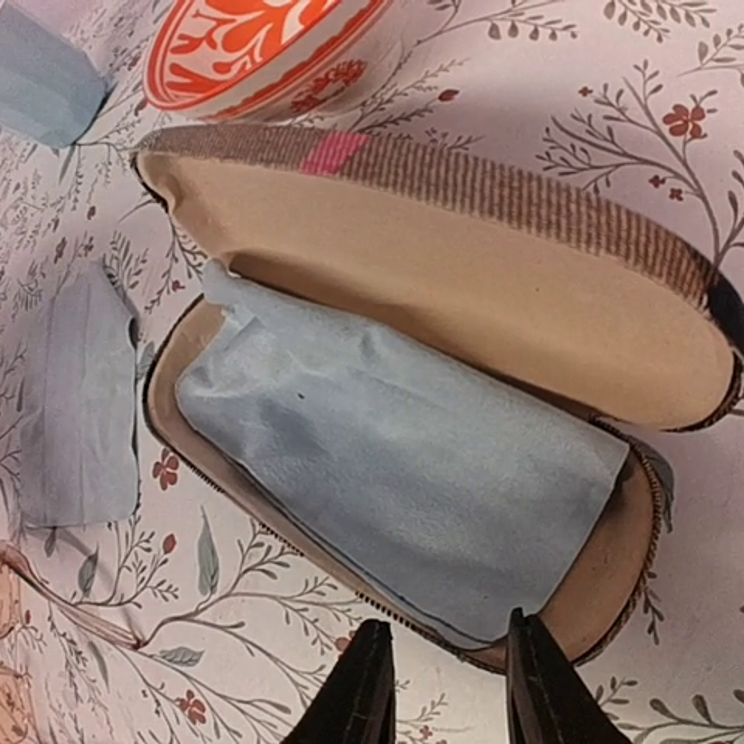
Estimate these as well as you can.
Which direction, right or left, would a robot push the light blue cloth located at (451, 487) to get it to the light-blue cloth located at (79, 386)? Answer in JSON.
=> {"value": "left"}
Would carrying the light blue cloth located at (451, 487) to the light-blue cloth located at (79, 386) move it farther from the camera or closer to the camera? Answer in JSON.
=> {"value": "farther"}
